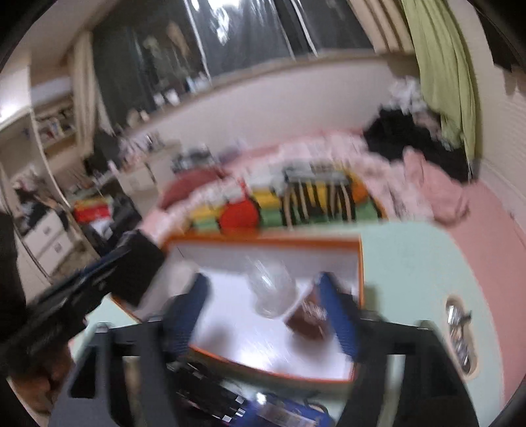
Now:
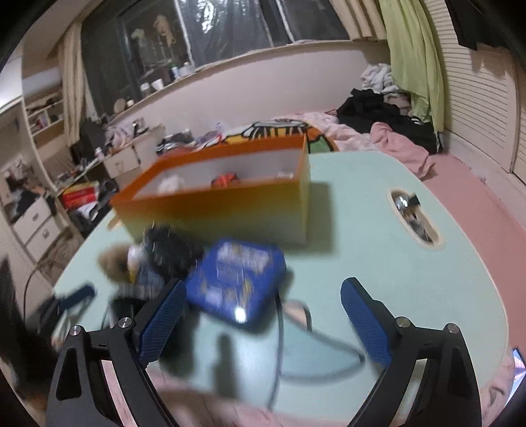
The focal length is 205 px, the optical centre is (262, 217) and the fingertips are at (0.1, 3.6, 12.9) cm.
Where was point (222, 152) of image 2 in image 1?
[252, 238]
